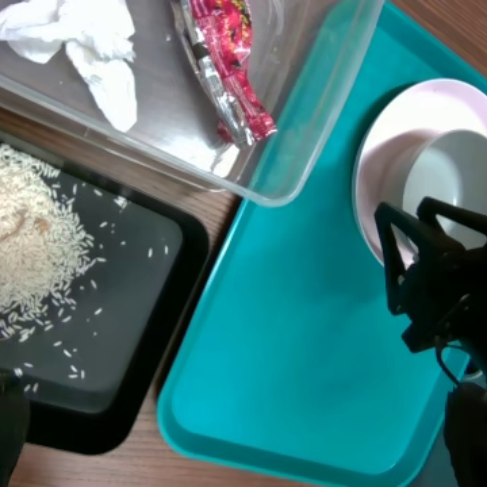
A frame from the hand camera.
How much more forward travel do the fingers need to be level with the tissue at [88, 26], in inches? Leave out the unit.
8.4
Tell me the sideways distance I'd have to cover to line up with the tissue at [88, 26]. Give it in inches. Leave out the unit. Use signs: + is left.
3.5
